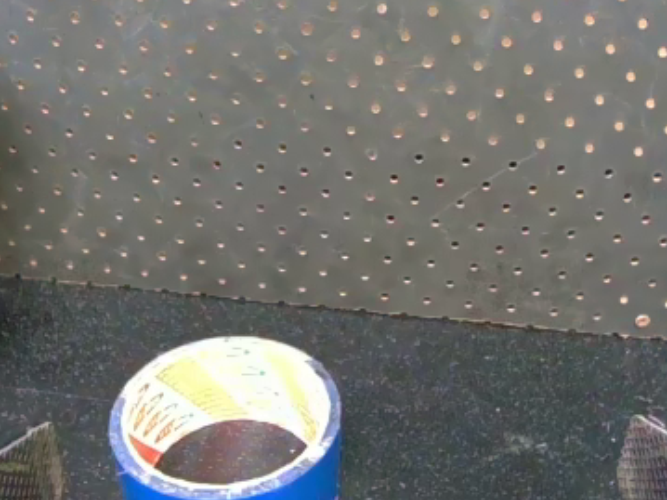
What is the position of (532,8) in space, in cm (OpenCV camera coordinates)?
(9.7, -11.7, 29.1)

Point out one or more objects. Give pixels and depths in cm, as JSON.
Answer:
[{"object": "tape roll", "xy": [231, 448], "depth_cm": 28.2}]

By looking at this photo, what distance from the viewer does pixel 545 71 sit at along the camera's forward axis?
30.3 cm

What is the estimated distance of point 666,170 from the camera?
0.314 meters

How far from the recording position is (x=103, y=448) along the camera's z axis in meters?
0.283

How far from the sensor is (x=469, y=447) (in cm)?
28.4

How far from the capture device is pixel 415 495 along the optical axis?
261 mm

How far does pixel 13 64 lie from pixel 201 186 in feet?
0.423

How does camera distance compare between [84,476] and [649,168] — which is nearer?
[84,476]

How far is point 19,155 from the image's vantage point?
38.0cm

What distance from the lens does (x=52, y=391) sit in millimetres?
314

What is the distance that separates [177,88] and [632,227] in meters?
0.265

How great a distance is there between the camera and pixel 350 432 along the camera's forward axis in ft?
0.955

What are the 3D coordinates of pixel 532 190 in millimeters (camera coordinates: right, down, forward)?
(109, -33, 331)

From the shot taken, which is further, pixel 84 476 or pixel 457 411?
pixel 457 411

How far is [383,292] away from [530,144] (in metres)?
0.123

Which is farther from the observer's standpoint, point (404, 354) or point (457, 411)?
point (404, 354)

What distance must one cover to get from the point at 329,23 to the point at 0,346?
0.253 m
